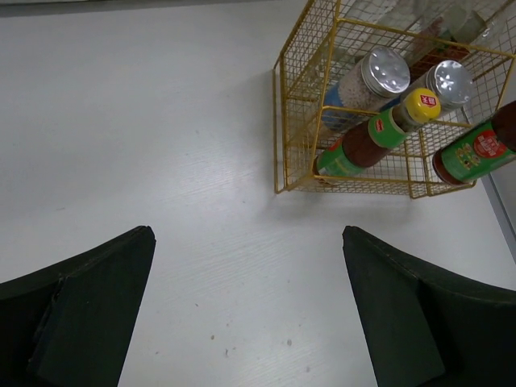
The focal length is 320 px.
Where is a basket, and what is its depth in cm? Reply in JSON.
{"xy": [307, 68], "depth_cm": 42.7}
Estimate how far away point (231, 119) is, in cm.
48.3
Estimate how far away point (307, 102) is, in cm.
50.6
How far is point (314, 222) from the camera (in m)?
0.489
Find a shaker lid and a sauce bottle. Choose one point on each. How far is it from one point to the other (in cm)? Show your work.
Shaker lid: at (385, 74), depth ≈ 34.2 cm
Sauce bottle: at (484, 148), depth ≈ 30.7 cm
Gap across the image ≈ 12.0 cm
Depth gap = 34.2 − 30.7 = 3.5 cm
Distance = √(gap across the image² + depth gap²) = √(12.0² + 3.5²) = 12.5 cm
